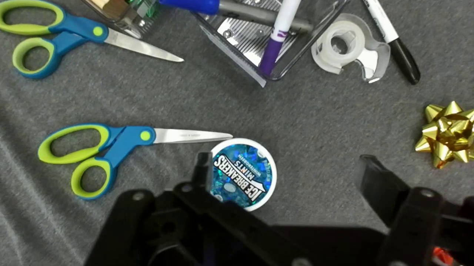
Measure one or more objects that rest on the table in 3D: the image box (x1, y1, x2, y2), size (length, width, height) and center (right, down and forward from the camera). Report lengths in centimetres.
1. clear tape dispenser: [311, 13, 390, 83], [7.8, 6.1, 2.2], [12.5, -8.5, 29.0] cm

